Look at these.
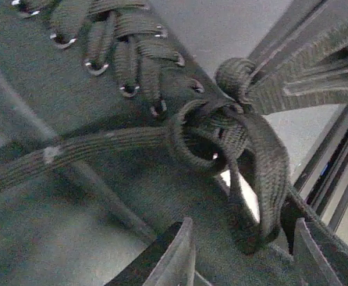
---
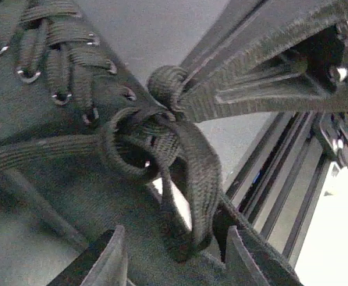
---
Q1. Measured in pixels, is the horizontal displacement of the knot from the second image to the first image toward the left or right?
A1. Right

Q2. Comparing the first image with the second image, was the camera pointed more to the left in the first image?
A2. Yes

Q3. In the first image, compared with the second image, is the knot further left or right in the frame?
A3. Right

